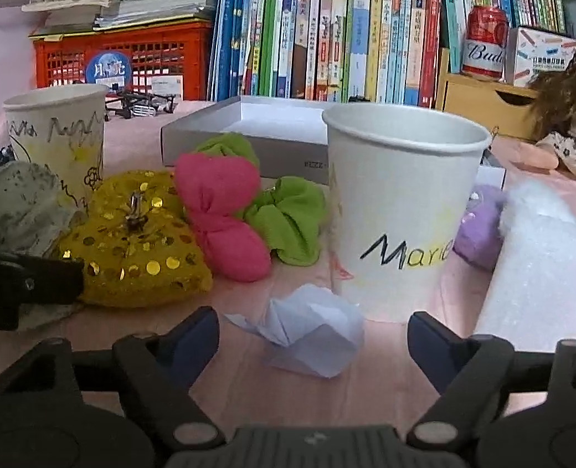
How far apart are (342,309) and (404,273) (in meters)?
0.038

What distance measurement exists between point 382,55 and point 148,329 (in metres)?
0.591

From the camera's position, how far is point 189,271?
7.02 inches

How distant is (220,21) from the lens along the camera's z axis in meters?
0.600

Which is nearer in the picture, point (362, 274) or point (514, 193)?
point (362, 274)

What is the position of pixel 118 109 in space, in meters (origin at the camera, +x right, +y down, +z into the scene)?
(-0.258, -0.184, 0.568)

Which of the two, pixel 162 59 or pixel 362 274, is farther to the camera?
pixel 162 59

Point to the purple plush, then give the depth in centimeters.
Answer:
(480,220), 23.5 centimeters

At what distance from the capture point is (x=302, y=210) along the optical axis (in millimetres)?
231

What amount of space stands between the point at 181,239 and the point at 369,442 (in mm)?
151

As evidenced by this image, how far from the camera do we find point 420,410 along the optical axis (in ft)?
0.467

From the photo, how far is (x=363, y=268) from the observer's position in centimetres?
18.2

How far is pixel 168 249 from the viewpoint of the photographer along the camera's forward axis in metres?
0.180

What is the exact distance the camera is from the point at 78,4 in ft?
1.820

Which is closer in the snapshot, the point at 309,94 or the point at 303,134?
the point at 303,134

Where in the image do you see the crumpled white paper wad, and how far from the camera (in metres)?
[308,327], 0.147 metres

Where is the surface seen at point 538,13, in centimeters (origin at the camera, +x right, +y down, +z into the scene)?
(42.0, -37.4, 53.4)

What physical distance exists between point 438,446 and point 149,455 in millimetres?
43

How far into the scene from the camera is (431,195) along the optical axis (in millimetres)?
153
